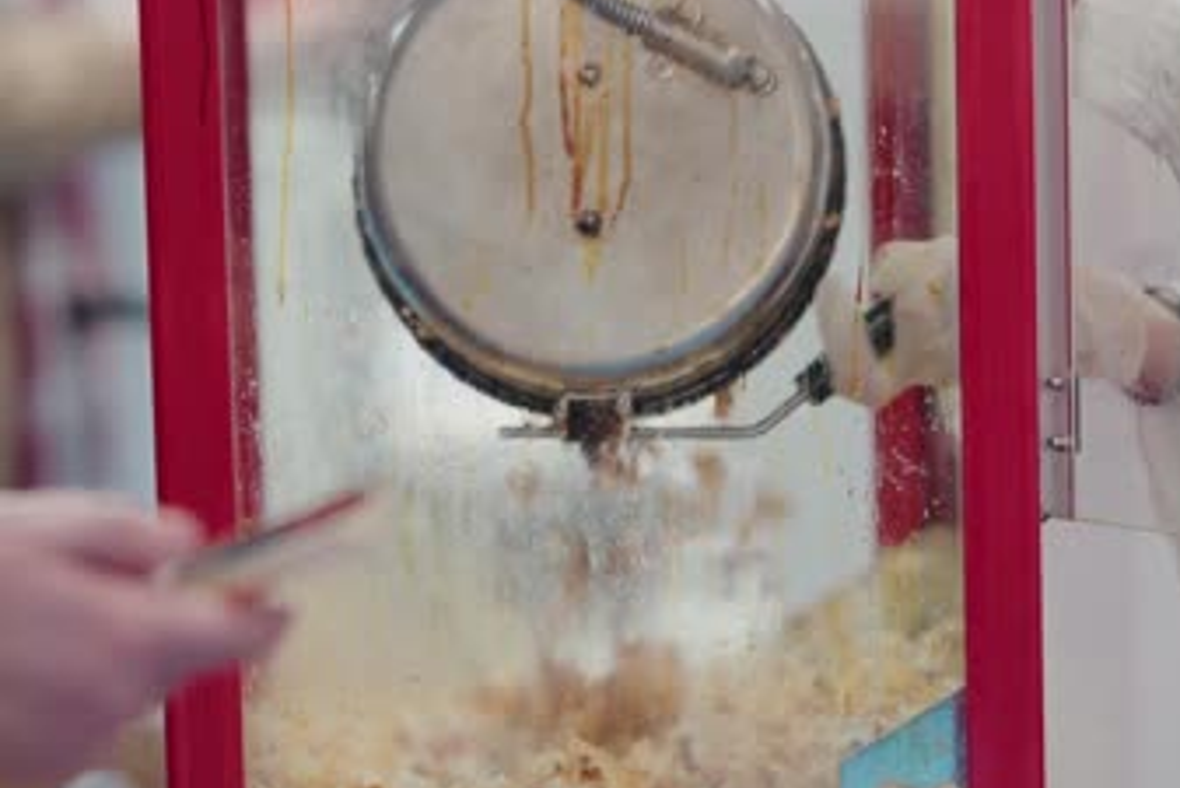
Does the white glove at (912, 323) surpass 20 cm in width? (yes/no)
No.
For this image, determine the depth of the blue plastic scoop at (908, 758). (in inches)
Roughly 59.6 in.
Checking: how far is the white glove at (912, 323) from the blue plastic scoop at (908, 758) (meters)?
It's about 0.224 m.
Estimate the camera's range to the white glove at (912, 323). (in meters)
Approximately 1.519 m.
